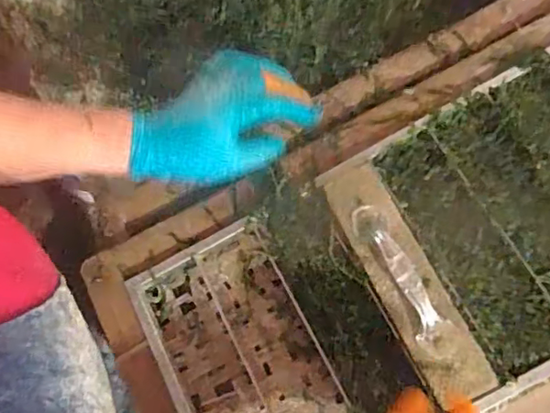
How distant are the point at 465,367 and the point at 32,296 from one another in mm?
335

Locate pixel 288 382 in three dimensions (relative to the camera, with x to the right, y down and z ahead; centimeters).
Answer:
(1.2, 16.1, 51.7)

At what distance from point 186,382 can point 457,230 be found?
0.938 ft

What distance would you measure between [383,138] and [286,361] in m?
0.230

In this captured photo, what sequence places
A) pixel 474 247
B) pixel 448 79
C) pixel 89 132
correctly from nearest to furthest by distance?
pixel 89 132
pixel 474 247
pixel 448 79

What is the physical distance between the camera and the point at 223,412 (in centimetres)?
51.7

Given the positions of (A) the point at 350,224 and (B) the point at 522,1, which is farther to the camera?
(B) the point at 522,1

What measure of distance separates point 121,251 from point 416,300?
0.287 meters

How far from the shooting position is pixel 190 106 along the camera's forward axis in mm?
482

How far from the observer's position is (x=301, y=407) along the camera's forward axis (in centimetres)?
50.9

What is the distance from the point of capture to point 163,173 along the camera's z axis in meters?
0.479

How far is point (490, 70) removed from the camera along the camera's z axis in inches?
22.01

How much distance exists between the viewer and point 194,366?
531 mm

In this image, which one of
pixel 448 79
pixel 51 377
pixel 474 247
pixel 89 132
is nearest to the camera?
pixel 51 377

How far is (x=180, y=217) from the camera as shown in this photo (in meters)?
0.565

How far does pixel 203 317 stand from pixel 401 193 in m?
0.223

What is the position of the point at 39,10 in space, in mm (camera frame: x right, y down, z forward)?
(-306, -255, 718)

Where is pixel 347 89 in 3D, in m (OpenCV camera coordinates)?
(0.078, -0.125, 0.604)

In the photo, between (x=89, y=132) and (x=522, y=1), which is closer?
(x=89, y=132)

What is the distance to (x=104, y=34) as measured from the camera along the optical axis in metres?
0.695

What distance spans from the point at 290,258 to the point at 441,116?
196 mm

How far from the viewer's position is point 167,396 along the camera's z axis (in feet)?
1.655

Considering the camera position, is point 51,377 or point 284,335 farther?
point 284,335
